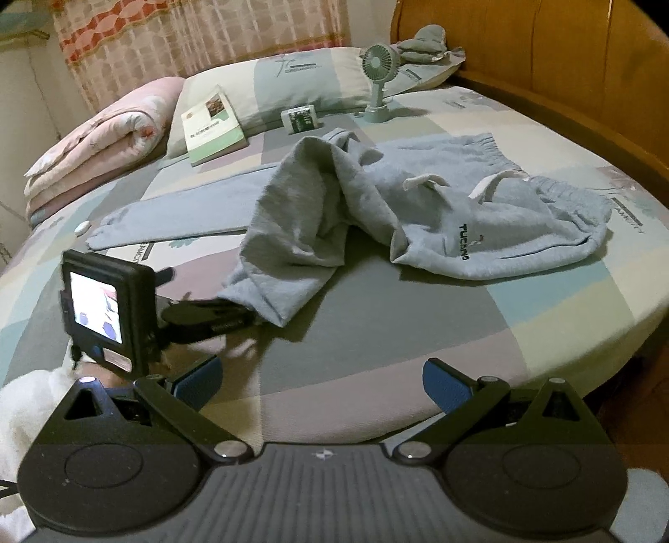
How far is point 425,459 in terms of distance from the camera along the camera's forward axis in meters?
0.052

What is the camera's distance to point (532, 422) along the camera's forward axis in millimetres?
57

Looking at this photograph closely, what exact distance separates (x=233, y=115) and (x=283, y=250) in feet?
2.177

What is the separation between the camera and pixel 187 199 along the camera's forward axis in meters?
0.579

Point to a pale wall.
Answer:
(29, 96)

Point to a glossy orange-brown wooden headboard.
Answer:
(522, 45)

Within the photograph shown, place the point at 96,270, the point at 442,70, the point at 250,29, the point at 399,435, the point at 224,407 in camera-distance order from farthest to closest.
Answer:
the point at 250,29 → the point at 442,70 → the point at 224,407 → the point at 399,435 → the point at 96,270

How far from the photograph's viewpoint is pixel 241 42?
175.6 centimetres

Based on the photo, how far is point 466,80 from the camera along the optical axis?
824 mm

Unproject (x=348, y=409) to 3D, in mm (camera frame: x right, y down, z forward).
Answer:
(18, 99, 240)

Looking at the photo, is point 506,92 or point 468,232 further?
point 506,92

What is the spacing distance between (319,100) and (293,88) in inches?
3.39

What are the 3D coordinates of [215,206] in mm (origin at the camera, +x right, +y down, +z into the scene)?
(-199, -146, 525)

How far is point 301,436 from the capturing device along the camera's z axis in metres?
0.232

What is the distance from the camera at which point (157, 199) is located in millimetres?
623

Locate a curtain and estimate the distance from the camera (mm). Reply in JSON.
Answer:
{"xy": [200, 33], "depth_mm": 1612}

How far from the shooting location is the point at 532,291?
0.272 meters

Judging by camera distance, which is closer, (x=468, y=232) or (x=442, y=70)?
(x=468, y=232)

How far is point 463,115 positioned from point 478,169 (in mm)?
350

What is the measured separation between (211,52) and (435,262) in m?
2.485

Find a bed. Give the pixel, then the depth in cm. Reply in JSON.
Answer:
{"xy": [480, 317], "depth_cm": 26.9}
